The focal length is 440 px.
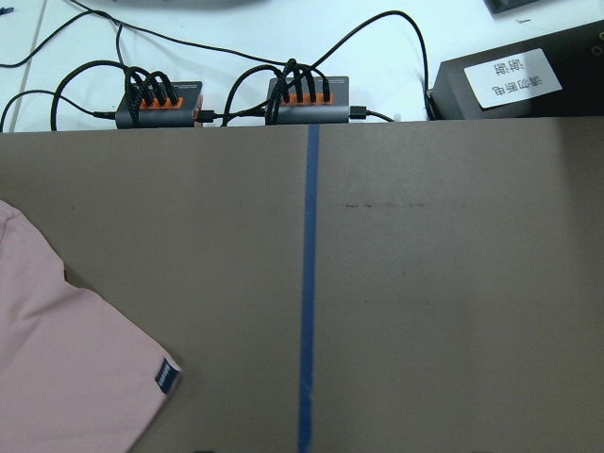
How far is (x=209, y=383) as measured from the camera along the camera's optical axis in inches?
13.28

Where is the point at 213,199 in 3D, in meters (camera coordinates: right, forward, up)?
(-0.078, 0.383, 0.022)

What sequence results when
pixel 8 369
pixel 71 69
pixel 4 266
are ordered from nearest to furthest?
pixel 8 369
pixel 4 266
pixel 71 69

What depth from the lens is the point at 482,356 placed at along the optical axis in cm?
32.4

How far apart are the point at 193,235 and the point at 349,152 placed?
153 mm

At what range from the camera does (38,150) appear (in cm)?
41.5

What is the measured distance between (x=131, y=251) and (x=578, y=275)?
1.188 ft

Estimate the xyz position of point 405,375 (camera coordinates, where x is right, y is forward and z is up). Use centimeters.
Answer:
(7.6, 32.5, -11.2)

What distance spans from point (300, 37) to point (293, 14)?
1.49 inches

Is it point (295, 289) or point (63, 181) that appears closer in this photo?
point (295, 289)

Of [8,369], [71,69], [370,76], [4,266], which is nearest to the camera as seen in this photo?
[8,369]

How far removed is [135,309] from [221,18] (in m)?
0.403

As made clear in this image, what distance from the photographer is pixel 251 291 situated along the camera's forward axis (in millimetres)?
355

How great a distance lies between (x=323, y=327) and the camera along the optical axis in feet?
1.119

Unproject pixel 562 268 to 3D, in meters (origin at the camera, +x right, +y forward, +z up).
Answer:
(0.201, 0.337, -0.034)

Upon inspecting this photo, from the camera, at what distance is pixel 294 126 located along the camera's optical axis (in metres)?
0.395

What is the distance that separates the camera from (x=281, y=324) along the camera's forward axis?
1.132 ft

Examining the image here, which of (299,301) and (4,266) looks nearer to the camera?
(299,301)

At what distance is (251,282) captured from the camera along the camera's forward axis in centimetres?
35.7

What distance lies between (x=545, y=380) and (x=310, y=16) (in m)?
0.483

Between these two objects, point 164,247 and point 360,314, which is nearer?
point 360,314

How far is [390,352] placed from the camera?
1.085ft

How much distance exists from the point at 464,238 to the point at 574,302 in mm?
92
